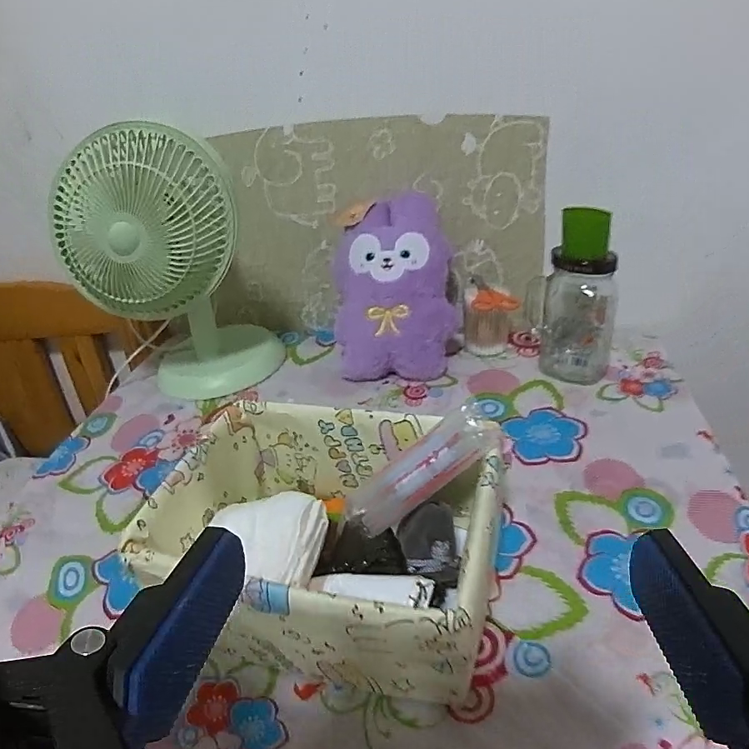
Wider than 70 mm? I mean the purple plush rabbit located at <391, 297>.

yes

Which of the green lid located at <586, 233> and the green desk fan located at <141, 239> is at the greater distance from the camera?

the green lid

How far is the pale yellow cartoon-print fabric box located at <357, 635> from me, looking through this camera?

218 mm

